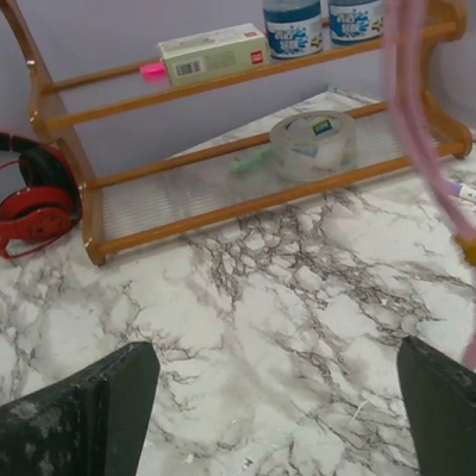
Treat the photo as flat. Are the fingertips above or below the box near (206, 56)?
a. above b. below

b

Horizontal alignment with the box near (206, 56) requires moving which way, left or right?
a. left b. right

a

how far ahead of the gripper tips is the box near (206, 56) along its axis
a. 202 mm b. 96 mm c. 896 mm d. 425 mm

d

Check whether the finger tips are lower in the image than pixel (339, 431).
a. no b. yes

a

